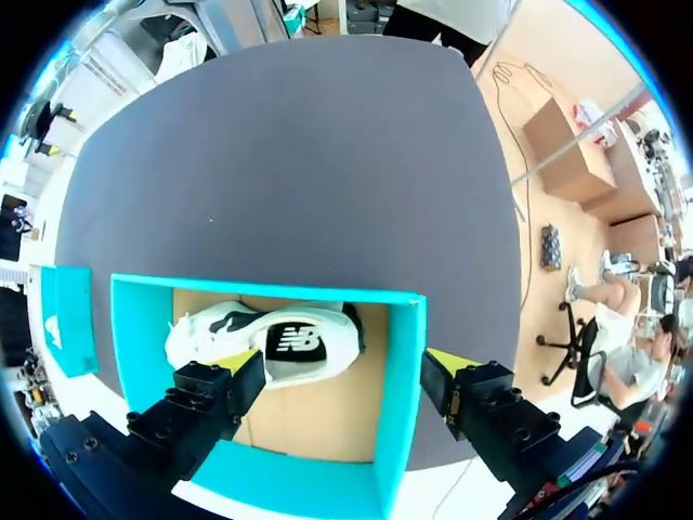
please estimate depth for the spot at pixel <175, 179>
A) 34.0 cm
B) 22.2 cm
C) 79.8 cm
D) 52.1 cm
A
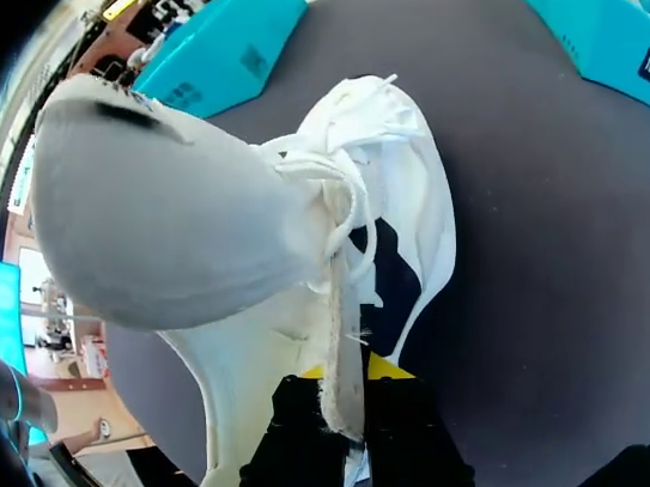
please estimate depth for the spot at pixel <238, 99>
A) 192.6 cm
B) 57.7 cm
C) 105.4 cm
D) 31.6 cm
D
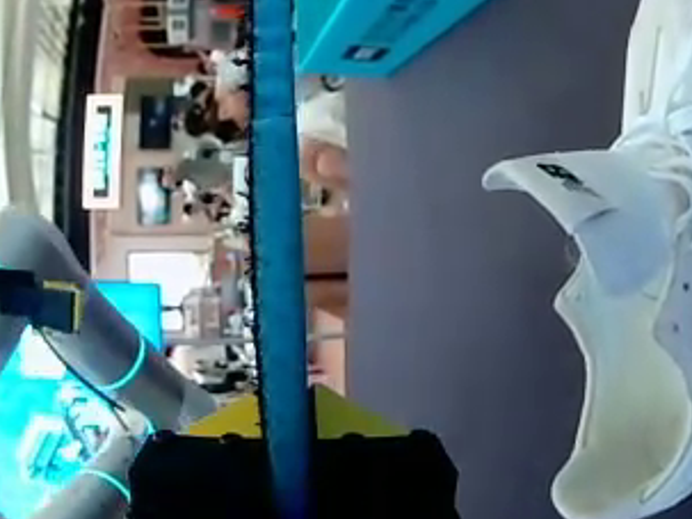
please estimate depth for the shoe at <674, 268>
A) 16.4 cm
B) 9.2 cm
A
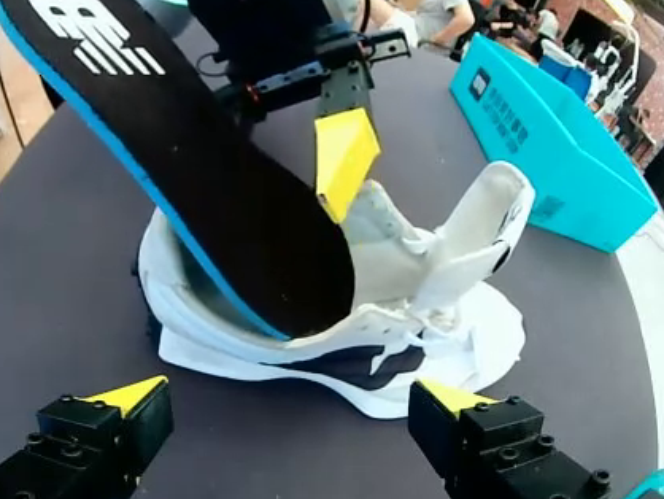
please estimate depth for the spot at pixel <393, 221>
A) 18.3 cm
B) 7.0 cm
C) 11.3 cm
A
